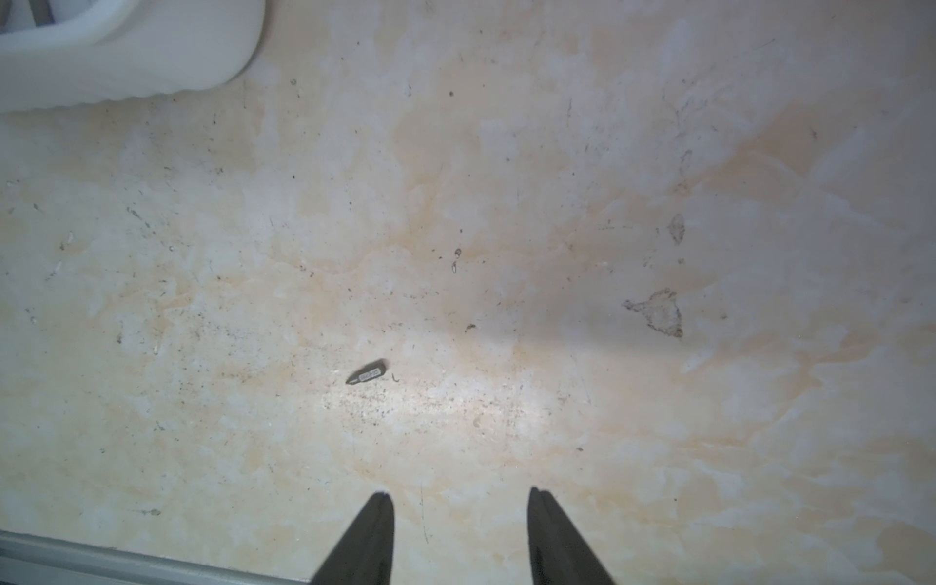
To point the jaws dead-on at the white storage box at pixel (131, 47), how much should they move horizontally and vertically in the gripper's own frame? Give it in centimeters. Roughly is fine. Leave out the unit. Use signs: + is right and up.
[-13, 11]
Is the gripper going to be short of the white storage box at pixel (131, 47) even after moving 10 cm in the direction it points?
Nope.
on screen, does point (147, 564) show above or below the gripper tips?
Below.
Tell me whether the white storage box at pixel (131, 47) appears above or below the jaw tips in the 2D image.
Above.
